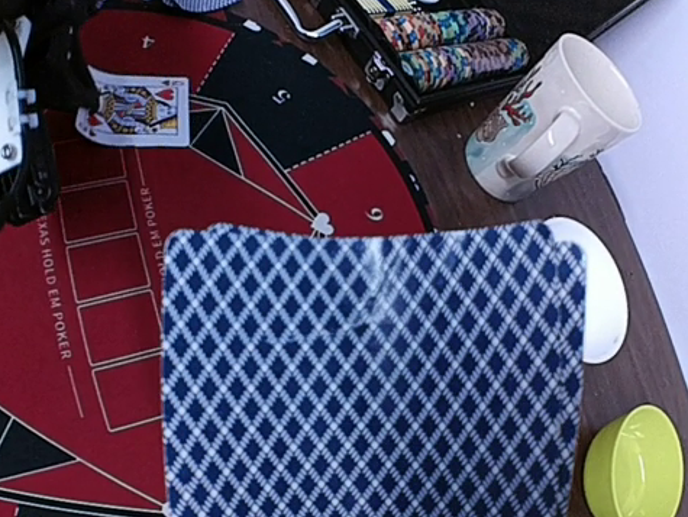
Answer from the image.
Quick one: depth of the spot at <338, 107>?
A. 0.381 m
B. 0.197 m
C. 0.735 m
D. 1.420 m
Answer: A
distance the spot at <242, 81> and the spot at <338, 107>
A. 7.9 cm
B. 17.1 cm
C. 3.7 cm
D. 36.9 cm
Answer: A
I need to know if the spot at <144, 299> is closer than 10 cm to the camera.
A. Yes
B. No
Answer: B
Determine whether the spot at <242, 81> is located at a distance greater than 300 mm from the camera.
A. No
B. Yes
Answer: B
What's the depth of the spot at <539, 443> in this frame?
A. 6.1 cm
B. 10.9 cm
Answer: A
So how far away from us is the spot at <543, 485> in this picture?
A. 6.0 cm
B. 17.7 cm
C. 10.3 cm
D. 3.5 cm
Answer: A
